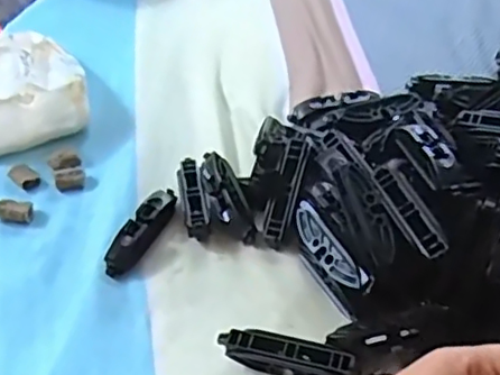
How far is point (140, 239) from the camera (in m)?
0.468
